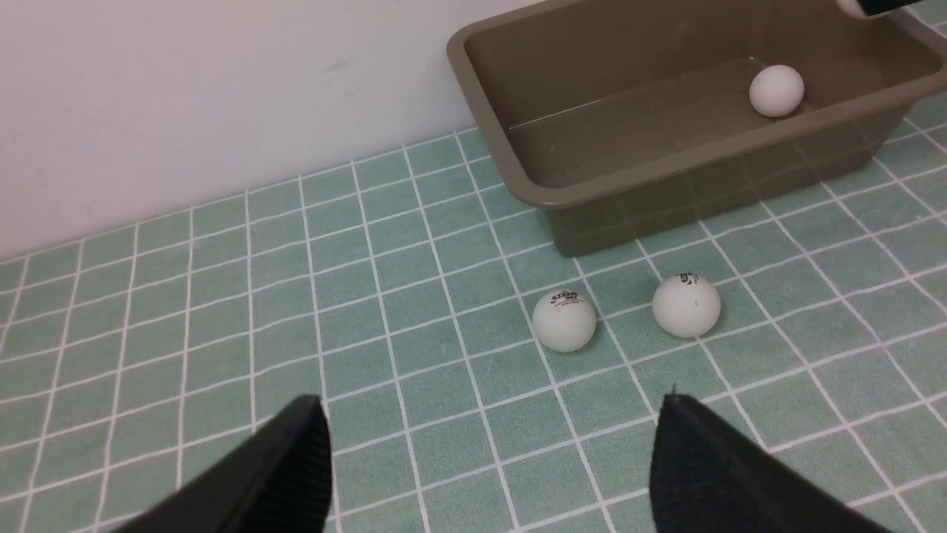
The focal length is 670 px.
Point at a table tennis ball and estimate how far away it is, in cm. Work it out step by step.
Position in the image: (685, 304)
Edges: (660, 285), (713, 325)
Size in pixels = sqrt((713 - 660)^2 + (325 - 285)^2) = 66 px
Actual size: about 3.9 cm
Distance from the camera = focal length * actual size / size in pixels = 670 * 3.9 / 66 = 39.6 cm
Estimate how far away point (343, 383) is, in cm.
44.4
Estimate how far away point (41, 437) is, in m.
0.452
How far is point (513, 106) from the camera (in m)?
0.581
